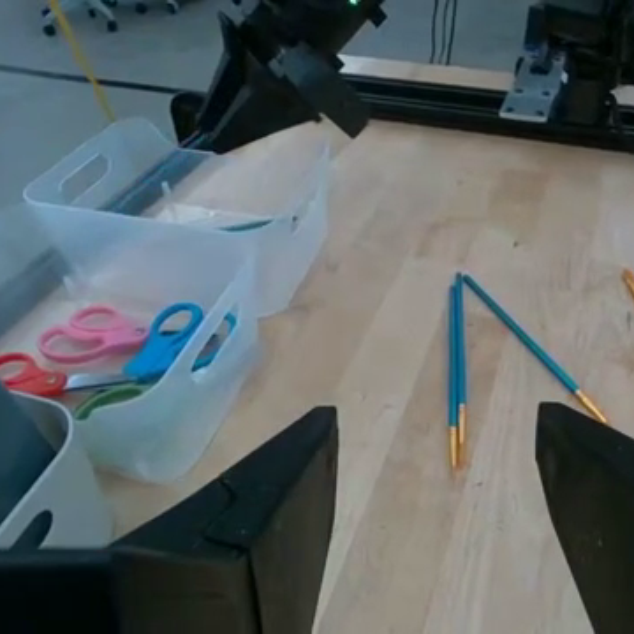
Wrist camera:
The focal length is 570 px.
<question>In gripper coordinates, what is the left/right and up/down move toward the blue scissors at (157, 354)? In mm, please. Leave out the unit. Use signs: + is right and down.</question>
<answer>[-157, 92]</answer>
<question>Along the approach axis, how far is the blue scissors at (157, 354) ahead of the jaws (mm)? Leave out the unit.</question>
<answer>247</answer>
